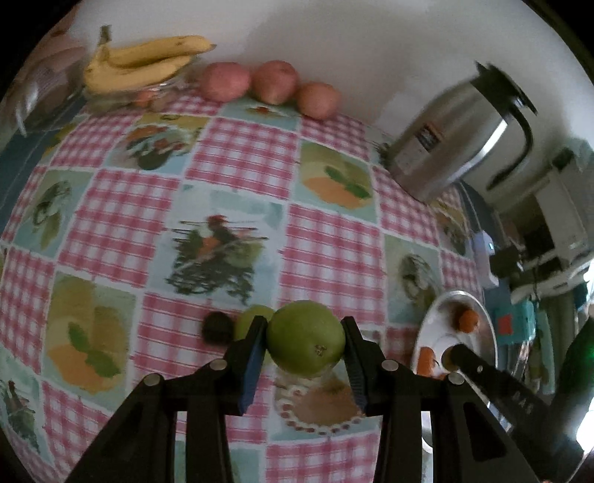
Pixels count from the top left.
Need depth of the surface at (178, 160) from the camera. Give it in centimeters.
22.1 centimetres.
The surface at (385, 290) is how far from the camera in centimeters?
25.5 centimetres.
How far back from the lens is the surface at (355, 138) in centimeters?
34.9 centimetres.
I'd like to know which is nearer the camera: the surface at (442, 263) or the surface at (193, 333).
The surface at (193, 333).
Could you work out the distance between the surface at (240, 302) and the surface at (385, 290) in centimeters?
16.4 centimetres.
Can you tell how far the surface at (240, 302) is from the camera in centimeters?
19.8 centimetres.
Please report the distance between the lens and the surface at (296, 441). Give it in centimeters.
16.6 centimetres.
